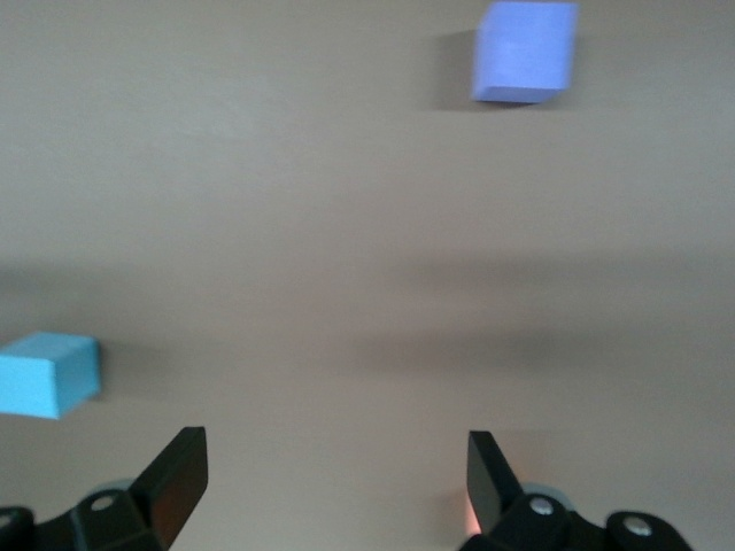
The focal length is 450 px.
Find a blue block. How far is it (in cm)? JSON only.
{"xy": [46, 375], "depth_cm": 40.6}
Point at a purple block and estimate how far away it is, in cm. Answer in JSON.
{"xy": [526, 51], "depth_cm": 33.0}
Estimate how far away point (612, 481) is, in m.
0.469
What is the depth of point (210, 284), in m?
0.441
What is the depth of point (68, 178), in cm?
42.5
